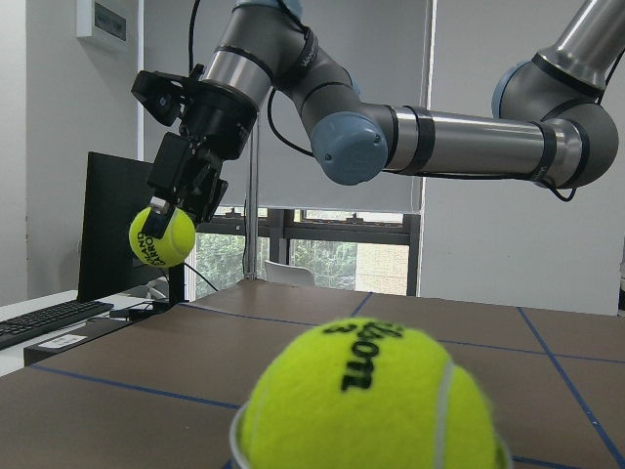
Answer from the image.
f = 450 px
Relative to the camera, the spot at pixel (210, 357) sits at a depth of 30.0 inches.
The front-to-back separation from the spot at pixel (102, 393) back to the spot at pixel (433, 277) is 71.7 inches.
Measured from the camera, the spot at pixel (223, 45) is 19.0 inches away.
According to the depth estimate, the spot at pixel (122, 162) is 41.0 inches from the camera.
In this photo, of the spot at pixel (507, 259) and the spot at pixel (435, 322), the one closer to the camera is the spot at pixel (435, 322).
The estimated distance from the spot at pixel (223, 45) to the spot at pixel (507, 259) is 85.4 inches.
